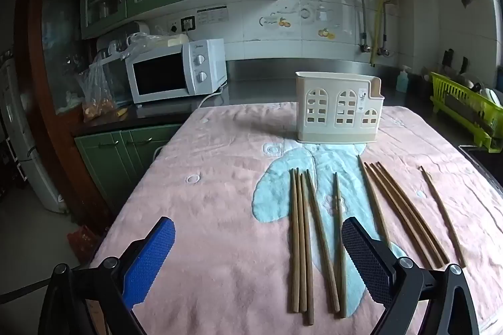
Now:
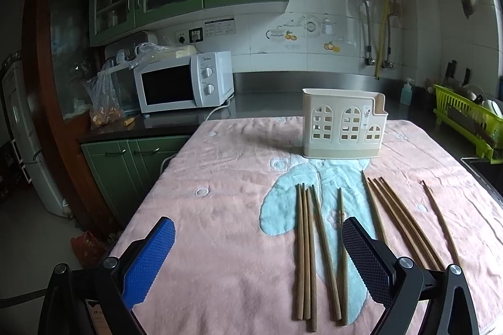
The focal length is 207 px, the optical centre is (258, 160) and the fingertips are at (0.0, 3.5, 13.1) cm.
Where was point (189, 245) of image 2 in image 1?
[180, 233]
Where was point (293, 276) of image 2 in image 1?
[288, 265]
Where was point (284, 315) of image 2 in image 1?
[278, 307]
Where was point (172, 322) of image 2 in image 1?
[162, 315]
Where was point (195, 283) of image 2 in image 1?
[185, 273]
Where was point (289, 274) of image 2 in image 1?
[284, 264]
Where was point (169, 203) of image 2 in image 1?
[160, 191]
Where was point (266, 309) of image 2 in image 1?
[259, 300]
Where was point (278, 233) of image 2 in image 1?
[272, 220]
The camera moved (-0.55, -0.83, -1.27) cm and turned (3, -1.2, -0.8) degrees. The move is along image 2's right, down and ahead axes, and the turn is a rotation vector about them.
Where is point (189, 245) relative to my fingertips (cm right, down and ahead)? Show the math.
Match in image 1: (180, 233)
Lens distortion: too large to triangulate
Depth by eye: about 25.9 cm
Right of the camera: about -9.6 cm
Down from the camera: about 11.8 cm
Offset = (right, down, depth) - fingertips = (-9.6, 11.8, 25.9) - (0.0, 3.5, 13.1) = (-9.6, 8.3, 12.8) cm
Between the fingers? no
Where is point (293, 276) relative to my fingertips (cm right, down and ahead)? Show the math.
Match in image 1: (288, 265)
Lens distortion: too large to triangulate
Depth by eye: about 21.6 cm
Right of the camera: about 4.2 cm
Down from the camera: about 13.8 cm
Offset = (right, down, depth) - fingertips = (4.2, 13.8, 21.6) - (0.0, 3.5, 13.1) = (4.2, 10.3, 8.5) cm
Between the fingers? no
